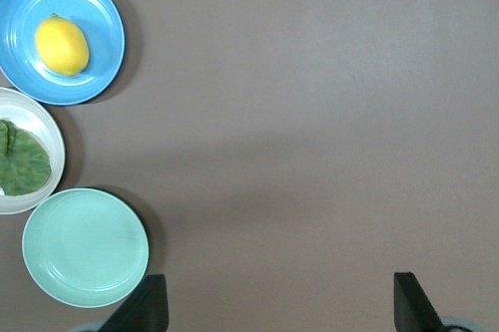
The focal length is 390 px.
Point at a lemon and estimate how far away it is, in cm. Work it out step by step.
Position in the image: (62, 46)
Edges: (42, 58), (82, 33)
Apparent span = sqrt((82 - 42)^2 + (58 - 33)^2) = 47 px
Real span: about 6.3 cm
Depth = focal length * real span / apparent span = 390 * 6.3 / 47 = 52.3 cm
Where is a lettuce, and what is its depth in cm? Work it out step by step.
Position in the image: (16, 156)
Edges: (18, 127), (18, 195)
Apparent span = 195 - 127 = 68 px
Real span: about 11.0 cm
Depth = focal length * real span / apparent span = 390 * 11.0 / 68 = 63.1 cm
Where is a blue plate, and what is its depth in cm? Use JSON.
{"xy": [100, 11], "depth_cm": 57.7}
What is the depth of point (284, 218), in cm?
63.0
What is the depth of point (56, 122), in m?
0.607
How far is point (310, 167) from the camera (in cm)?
62.0
